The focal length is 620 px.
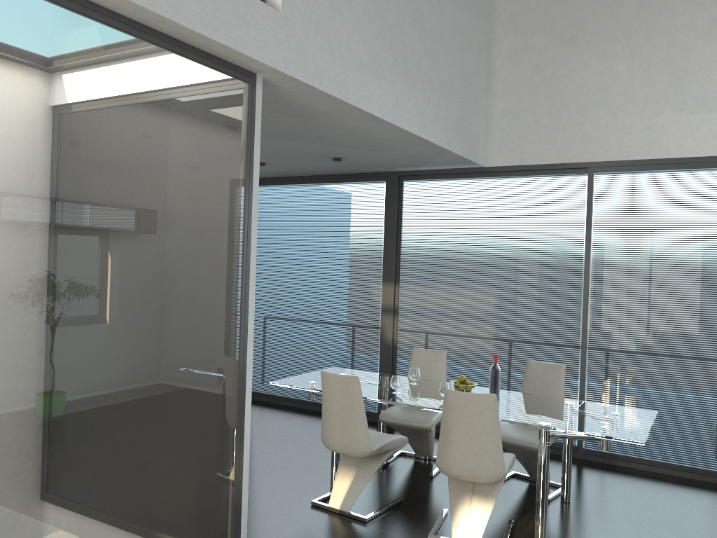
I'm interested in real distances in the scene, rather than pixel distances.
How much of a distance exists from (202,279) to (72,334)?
733mm

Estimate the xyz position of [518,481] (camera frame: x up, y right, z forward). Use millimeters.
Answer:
(-1707, 1285, 4988)

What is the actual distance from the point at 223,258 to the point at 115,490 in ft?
3.84

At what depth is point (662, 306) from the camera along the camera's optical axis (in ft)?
17.5

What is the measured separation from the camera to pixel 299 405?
722 centimetres

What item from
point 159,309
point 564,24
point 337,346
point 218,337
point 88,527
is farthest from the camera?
point 337,346

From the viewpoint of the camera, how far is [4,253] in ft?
7.20

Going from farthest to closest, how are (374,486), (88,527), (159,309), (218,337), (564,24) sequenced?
(564,24) → (374,486) → (218,337) → (159,309) → (88,527)

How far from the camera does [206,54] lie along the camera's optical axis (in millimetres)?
3006

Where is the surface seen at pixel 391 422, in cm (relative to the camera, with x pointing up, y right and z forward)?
(-126, 27, 507)

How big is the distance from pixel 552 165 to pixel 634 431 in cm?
280

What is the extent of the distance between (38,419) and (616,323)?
4.73m

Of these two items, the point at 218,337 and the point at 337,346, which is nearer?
the point at 218,337

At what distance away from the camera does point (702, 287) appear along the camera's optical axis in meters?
5.18

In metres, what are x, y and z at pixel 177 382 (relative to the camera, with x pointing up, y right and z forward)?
(-0.54, -0.85, 2.92)

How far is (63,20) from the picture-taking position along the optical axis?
235 centimetres

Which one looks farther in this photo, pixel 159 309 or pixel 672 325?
pixel 672 325

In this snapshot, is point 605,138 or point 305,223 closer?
point 605,138

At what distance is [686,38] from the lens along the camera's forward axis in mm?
5260

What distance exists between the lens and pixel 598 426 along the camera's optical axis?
3901 mm

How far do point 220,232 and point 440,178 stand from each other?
12.1 ft

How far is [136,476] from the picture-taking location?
8.98ft

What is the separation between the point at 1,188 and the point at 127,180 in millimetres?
539
